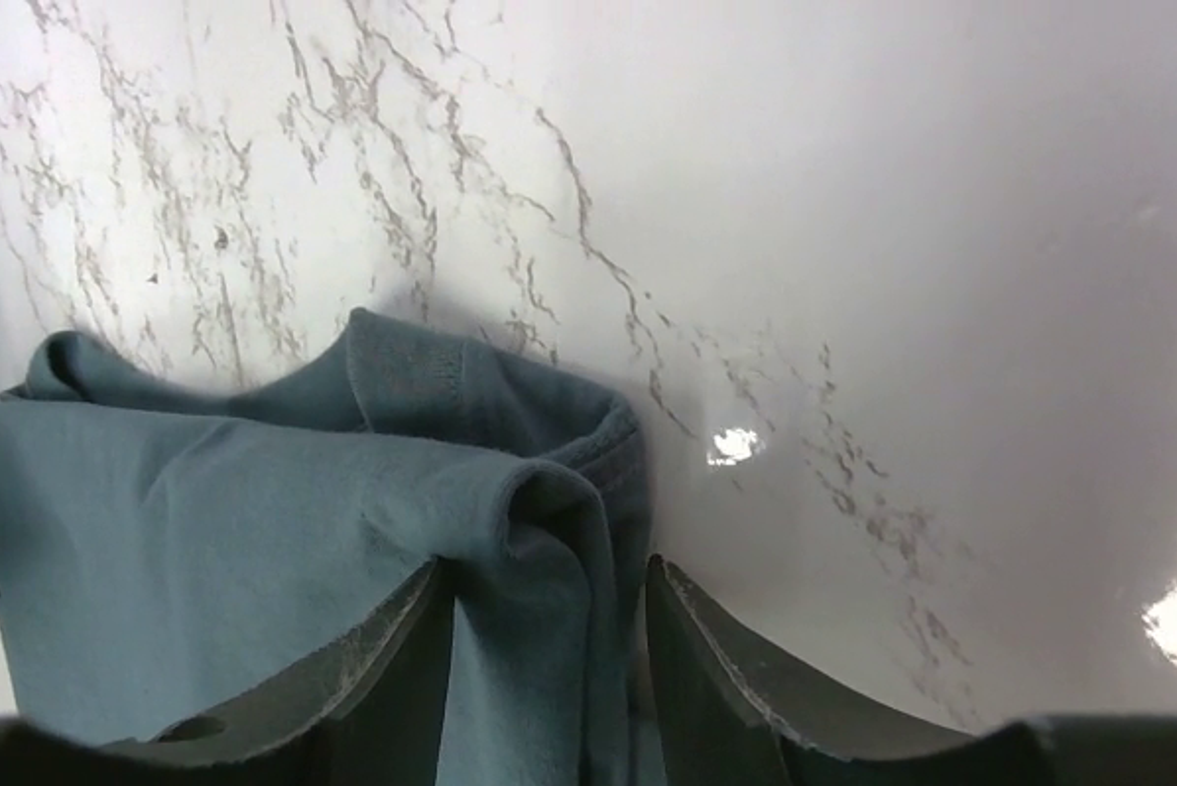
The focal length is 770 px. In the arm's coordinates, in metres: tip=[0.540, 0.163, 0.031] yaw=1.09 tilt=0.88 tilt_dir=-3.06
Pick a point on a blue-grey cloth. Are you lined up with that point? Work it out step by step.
Blue-grey cloth: pixel (180, 540)
Where the gripper would land, going straight down: (549, 582)
Offset right in the picture ≈ -0.123 m
Offset up in the picture ≈ -0.007 m, ignoring height (the point only appears above the landing spot because of the viewpoint)
Picture right, in the arm's axes = (cos(yaw), sin(yaw)) = (cos(1.09), sin(1.09)) = (0.462, 0.887)
Picture up, in the arm's axes = (-sin(yaw), cos(yaw)) = (-0.887, 0.462)
Move = offset right × picture right + offset up × picture up = -0.123 × (0.462, 0.887) + (-0.007) × (-0.887, 0.462) = (-0.051, -0.112) m
Target = tip + move = (0.540, 0.163) + (-0.051, -0.112) = (0.489, 0.051) m
Length of the move = √((-0.051)² + (-0.112)²) = 0.123 m
Lined up (within 0.02 m)? 0.123 ≥ 0.02, so no
